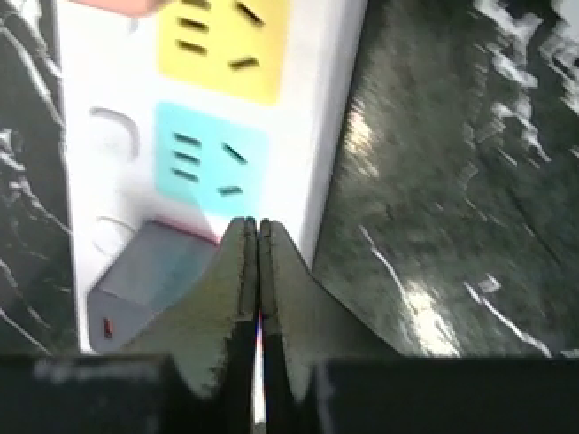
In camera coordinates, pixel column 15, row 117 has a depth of 25 centimetres.
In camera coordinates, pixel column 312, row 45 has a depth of 16 centimetres.
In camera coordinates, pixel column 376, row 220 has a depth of 23 centimetres.
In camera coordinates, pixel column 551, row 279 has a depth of 22 centimetres.
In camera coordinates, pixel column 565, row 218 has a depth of 20 centimetres.
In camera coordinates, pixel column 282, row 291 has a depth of 10 centimetres.
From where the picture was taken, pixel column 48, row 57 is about 23 centimetres away.
